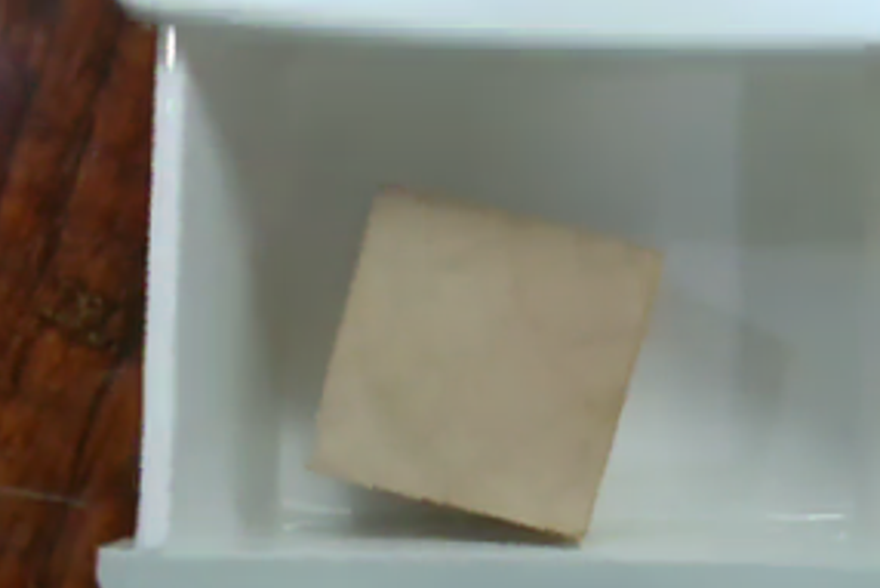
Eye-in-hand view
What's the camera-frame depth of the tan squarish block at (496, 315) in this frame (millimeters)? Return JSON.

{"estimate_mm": 265}

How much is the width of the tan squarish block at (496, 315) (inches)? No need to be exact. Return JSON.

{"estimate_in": 2}

